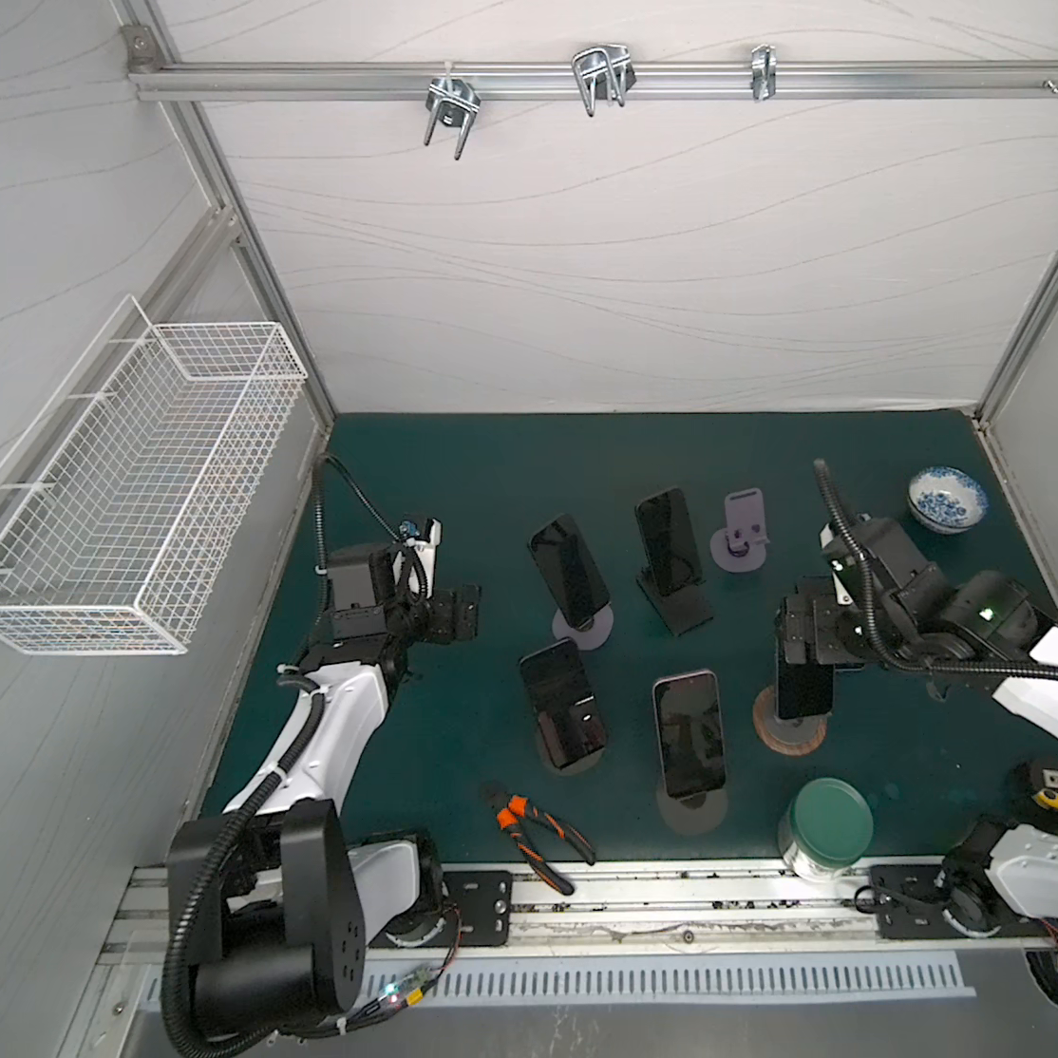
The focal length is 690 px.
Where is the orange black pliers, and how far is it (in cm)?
(514, 811), 81.0 cm
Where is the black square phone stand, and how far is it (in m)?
(682, 603), 0.993 m
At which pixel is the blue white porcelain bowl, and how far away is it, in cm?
(942, 500), 111.0 cm
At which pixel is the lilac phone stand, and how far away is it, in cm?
(741, 546), 100.7 cm
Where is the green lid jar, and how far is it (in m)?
(827, 821), 0.714 m
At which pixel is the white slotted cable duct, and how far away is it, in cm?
(836, 974), 72.1 cm
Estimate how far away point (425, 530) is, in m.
0.792
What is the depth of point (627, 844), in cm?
78.6
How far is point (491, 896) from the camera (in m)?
0.757
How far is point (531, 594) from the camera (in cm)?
88.6
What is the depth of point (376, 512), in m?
0.769
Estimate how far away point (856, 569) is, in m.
0.571
